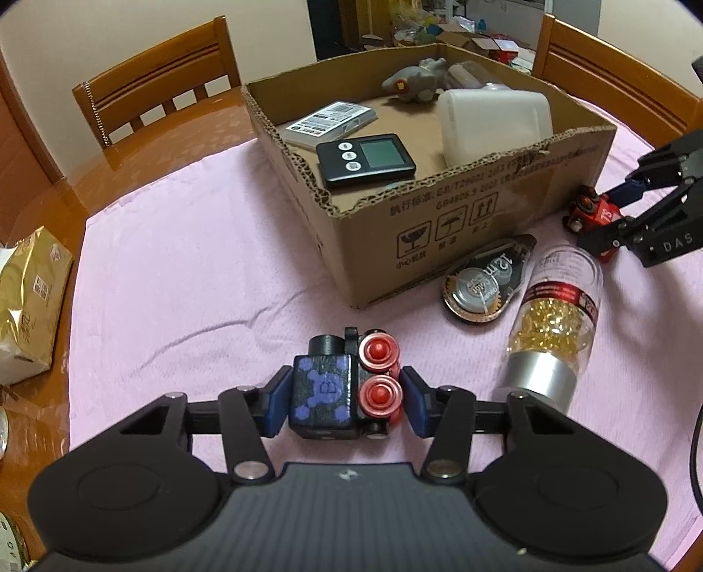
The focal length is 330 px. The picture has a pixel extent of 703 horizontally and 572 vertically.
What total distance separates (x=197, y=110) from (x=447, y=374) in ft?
1.669

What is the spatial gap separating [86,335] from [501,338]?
295mm

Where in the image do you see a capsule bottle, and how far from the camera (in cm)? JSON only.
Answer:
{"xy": [548, 325], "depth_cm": 13.0}

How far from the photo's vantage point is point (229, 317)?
0.636ft

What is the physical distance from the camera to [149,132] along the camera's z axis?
40.6 cm

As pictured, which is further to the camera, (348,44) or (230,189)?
(348,44)

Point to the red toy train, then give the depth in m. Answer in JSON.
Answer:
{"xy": [591, 210], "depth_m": 0.182}

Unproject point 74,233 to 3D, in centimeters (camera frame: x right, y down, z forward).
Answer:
(-32.1, -7.3, 28.0)

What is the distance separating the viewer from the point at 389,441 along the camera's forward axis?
0.483 ft

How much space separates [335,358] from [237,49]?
2.026m

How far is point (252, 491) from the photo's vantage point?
2.09 inches

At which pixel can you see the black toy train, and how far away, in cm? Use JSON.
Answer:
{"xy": [341, 389], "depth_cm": 13.0}

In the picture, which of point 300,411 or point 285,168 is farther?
point 285,168

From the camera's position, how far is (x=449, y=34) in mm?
2246

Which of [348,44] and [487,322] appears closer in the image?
[487,322]

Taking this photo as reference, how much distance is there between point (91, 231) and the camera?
10.70 inches

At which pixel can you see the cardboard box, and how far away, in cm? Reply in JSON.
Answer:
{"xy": [439, 210], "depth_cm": 15.0}

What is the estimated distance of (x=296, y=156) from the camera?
15.3cm

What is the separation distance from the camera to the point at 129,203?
11.28 inches

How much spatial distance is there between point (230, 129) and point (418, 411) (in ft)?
1.251

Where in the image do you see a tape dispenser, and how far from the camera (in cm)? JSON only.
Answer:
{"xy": [488, 276], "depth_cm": 18.0}

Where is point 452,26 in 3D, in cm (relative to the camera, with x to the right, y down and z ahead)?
(107.0, -274.4, 236.0)

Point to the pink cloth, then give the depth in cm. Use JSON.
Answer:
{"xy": [176, 273], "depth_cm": 22.0}
